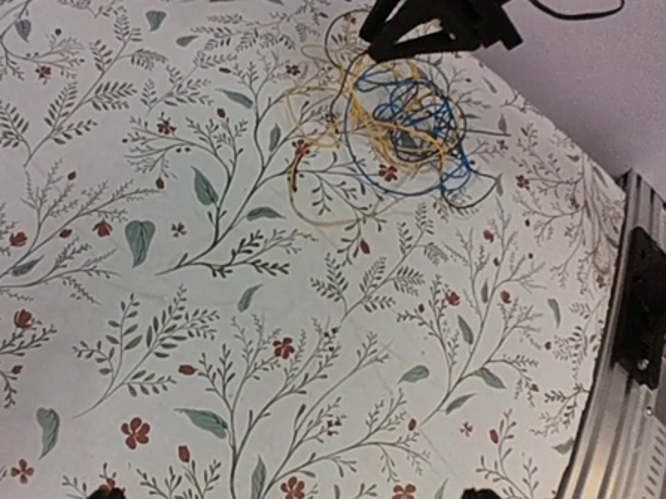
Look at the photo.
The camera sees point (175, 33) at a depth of 0.403 metres.
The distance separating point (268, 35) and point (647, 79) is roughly 0.457 metres.
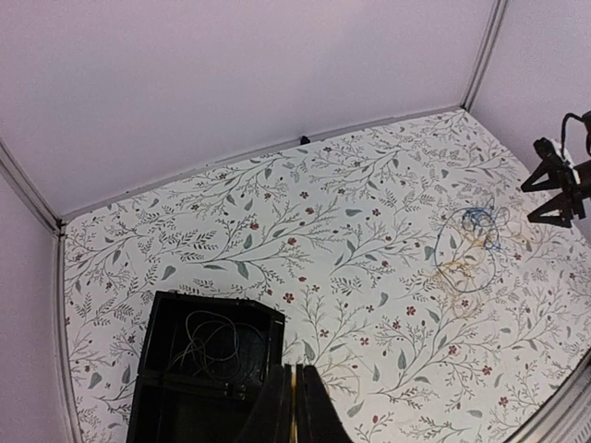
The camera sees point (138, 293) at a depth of 0.479 metres.
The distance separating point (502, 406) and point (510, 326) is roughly 0.143 metres.
